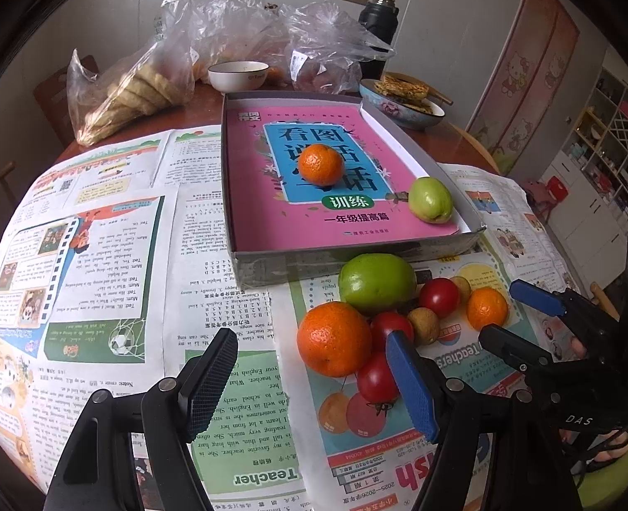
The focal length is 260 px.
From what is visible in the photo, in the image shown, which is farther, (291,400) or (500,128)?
(500,128)

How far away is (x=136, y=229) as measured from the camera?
7.26 inches

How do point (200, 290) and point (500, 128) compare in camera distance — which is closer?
point (200, 290)

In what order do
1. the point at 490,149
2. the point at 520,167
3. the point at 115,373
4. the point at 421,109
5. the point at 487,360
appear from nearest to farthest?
the point at 115,373 < the point at 487,360 < the point at 421,109 < the point at 490,149 < the point at 520,167

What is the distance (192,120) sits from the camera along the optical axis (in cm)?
31.9

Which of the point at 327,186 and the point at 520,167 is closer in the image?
the point at 327,186

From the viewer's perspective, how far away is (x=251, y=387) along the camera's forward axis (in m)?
0.132

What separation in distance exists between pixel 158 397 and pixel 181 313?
98mm

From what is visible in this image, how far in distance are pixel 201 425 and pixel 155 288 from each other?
12.5 cm

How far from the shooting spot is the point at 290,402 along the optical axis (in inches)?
5.17

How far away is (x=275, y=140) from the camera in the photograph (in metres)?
0.280

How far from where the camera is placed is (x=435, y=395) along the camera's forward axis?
6.7 centimetres

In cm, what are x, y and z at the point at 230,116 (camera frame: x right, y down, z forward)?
(-11.6, -19.6, 30.9)

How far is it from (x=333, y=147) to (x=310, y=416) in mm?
279

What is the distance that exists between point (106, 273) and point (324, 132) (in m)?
0.300

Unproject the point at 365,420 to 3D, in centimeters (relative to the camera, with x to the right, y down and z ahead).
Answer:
(3.1, 9.9, 13.0)

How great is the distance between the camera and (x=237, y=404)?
0.125m

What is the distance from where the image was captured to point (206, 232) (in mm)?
196

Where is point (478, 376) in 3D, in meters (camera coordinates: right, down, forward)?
(0.130, 0.094, 0.154)

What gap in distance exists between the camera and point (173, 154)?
25.9 cm

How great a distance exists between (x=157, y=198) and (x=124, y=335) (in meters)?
0.137

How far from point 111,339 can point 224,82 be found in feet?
1.374

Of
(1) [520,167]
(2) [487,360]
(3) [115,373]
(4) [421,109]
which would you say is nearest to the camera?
(3) [115,373]
